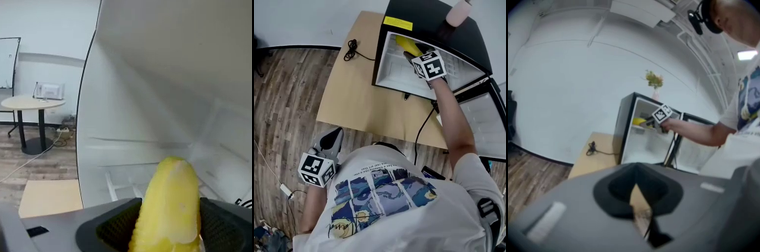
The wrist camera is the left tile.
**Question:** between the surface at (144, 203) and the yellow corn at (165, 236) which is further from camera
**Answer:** the surface at (144, 203)

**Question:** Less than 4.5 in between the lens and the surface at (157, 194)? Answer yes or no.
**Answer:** yes

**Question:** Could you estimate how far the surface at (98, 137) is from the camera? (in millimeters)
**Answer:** 145 mm

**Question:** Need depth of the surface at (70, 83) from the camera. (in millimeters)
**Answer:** 2398 mm

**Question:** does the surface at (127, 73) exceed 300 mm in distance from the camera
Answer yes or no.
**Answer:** no

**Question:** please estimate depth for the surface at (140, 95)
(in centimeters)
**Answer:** 13.4 cm

